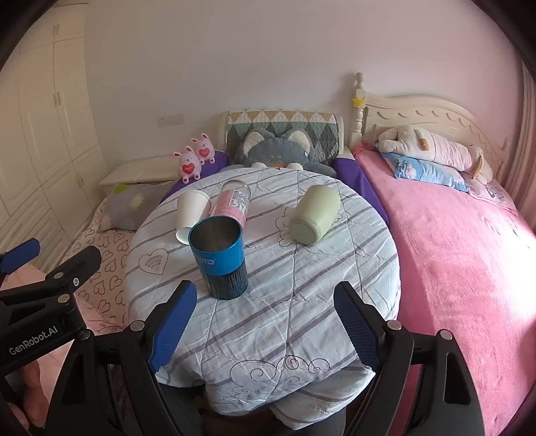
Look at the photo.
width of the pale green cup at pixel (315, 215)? Approx. 7.3cm.
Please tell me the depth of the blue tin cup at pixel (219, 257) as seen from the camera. Approx. 22.6cm.
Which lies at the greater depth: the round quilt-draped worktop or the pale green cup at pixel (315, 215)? The pale green cup.
